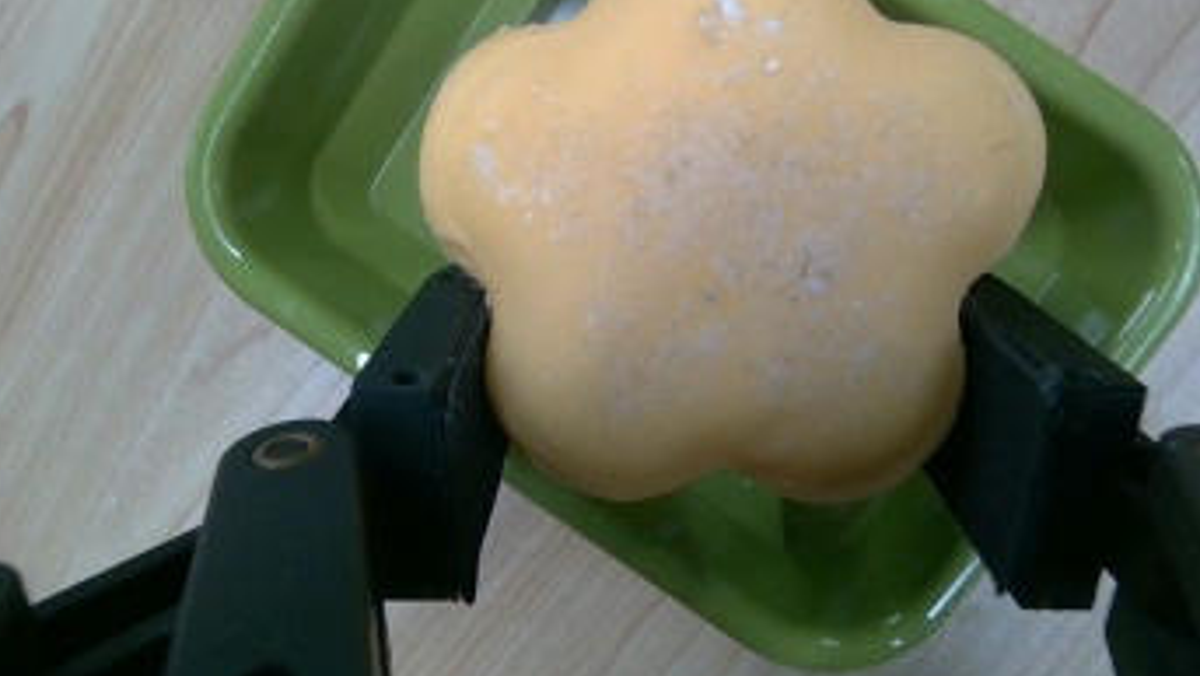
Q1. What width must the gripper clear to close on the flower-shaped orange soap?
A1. 0.055 meters.

